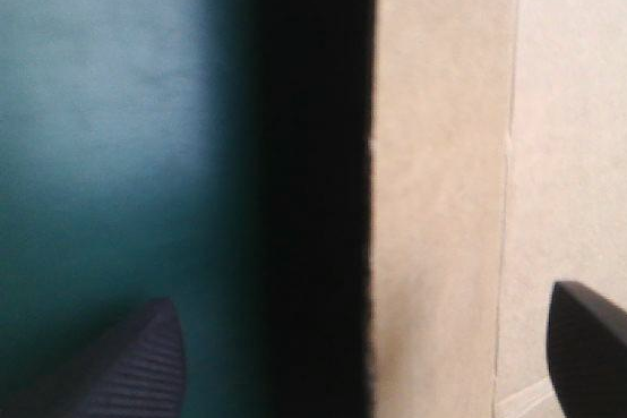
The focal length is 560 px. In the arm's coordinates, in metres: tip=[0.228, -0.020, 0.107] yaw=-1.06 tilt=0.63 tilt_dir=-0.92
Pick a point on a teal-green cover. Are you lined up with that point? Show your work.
Teal-green cover: pixel (127, 107)
Where the gripper would land if it went straight down: (270, 266)
Gap right in the image ~ -0.029 m
Gap up in the image ~ 0.046 m
Image right, in the arm's axes = (cos(yaw), sin(yaw)) = (cos(-1.06), sin(-1.06)) = (0.489, -0.872)
Image up, in the arm's axes = (-sin(yaw), cos(yaw)) = (0.872, 0.489)
Move = gap right * image right + gap up * image up = -0.029 * (0.489, -0.872) + 0.046 * (0.872, 0.489) = (0.026, 0.048) m
New position = tip + move = (0.228, -0.020) + (0.026, 0.048) = (0.254, 0.028) m
Distance to move = sqrt(0.026**2 + 0.048**2) = 0.055 m
Lined up (within 0.02 m)? 0.055 >= 0.02, so no
